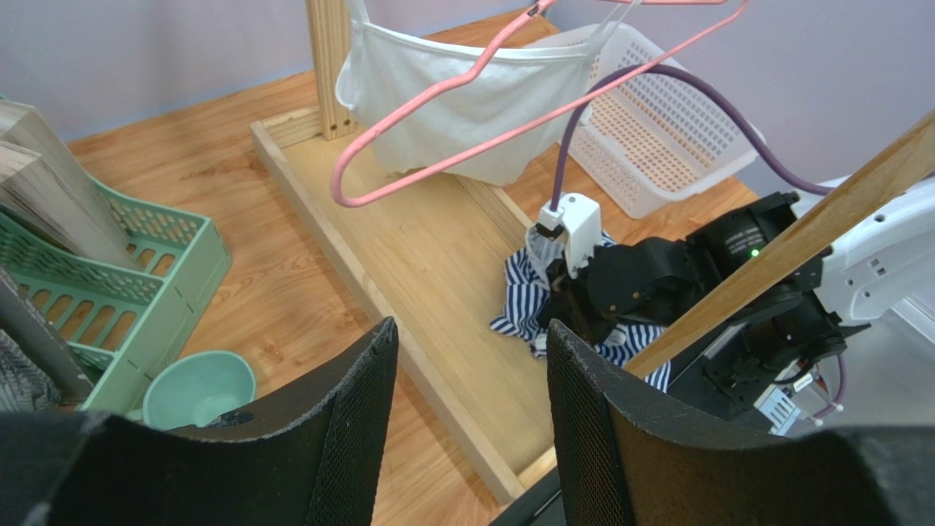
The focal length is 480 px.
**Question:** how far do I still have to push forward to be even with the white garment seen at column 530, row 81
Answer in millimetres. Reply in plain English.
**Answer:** Approximately 339 millimeters.

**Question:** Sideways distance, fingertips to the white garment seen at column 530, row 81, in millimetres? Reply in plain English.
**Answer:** Estimate: 51 millimeters right.

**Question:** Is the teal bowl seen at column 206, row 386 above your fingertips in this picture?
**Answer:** No.

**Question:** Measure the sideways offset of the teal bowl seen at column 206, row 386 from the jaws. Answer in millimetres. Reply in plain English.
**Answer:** 274 millimeters left to line up with the teal bowl seen at column 206, row 386.

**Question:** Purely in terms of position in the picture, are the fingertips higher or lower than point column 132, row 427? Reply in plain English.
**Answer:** In the picture, the fingertips appear higher than point column 132, row 427.

